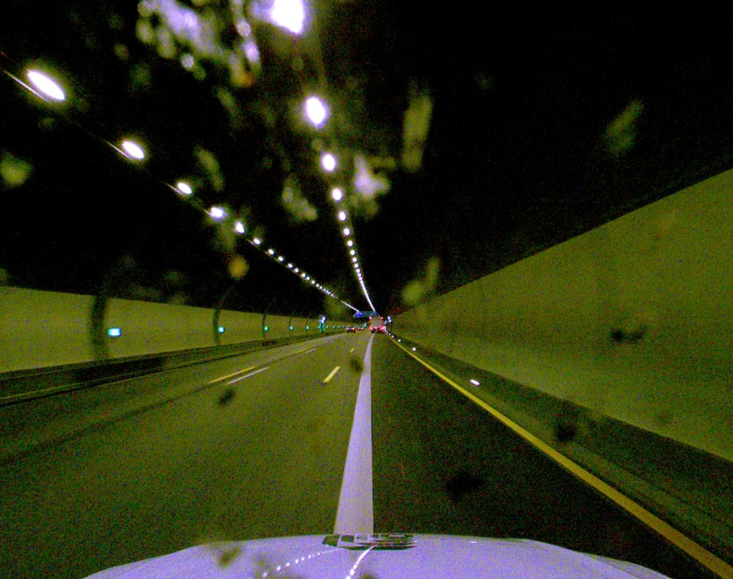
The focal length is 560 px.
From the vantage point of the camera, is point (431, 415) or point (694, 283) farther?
point (431, 415)

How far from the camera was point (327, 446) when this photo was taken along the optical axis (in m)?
6.96

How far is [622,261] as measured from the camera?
860cm

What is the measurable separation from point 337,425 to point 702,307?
16.6 feet

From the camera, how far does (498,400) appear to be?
1057 cm

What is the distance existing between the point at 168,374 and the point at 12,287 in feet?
23.4

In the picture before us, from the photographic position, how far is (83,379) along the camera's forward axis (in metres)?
14.1

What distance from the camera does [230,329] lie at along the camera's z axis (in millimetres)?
50491

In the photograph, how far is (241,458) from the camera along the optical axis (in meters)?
6.34

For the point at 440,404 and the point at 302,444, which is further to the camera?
the point at 440,404

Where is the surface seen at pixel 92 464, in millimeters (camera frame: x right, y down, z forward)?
(-3032, 1908, 6011)

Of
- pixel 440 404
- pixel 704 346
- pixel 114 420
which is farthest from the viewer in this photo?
pixel 440 404

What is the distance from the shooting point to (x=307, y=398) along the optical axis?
1155cm

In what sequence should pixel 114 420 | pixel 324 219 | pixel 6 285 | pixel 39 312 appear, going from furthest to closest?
1. pixel 324 219
2. pixel 39 312
3. pixel 6 285
4. pixel 114 420

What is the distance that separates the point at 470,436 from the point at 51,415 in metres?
7.25

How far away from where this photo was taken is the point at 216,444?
7033mm

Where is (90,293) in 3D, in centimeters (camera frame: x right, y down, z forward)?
(-1249, 20, 2503)

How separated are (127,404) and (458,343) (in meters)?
15.8

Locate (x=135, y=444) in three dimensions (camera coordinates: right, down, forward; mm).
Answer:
(-3038, 2011, 7169)

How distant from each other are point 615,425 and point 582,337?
2875 mm

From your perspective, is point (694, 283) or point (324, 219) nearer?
point (694, 283)

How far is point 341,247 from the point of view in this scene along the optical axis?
47.0m

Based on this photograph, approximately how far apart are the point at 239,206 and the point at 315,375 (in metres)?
15.2
